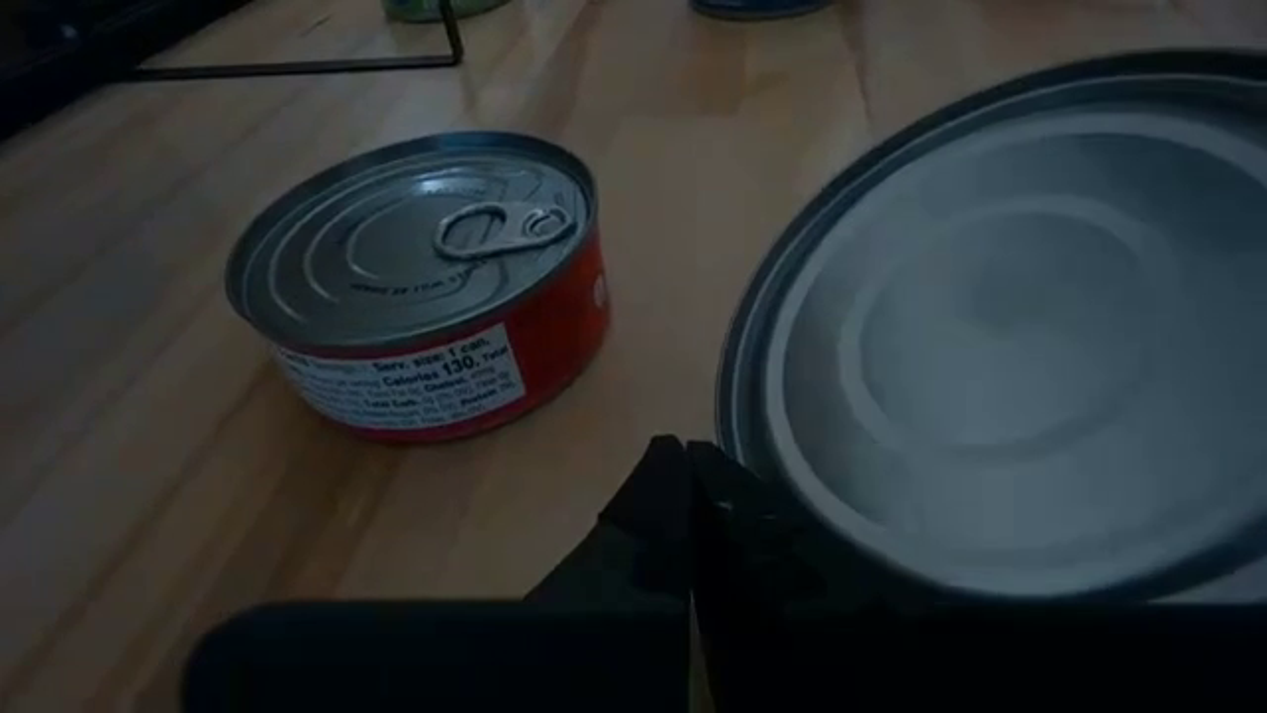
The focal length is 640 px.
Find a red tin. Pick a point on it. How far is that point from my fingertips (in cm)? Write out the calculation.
Where the fingertips would meet: at (696, 475), depth ≈ 11.0 cm
Red tin: at (428, 278), depth ≈ 13.9 cm
Forward = object depth − fingertip depth = 13.9 − 11.0 = 2.9 cm
Right of the fingertips ≈ -5.5 cm
Down from the fingertips ≈ -3.8 cm
Straight-line distance = √(forward² + right² + down²) = √(2.9² + (-5.5)² + (-3.8)²) = 7.3 cm
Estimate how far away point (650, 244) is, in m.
0.190
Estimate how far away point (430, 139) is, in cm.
17.5
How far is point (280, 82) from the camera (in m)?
0.318
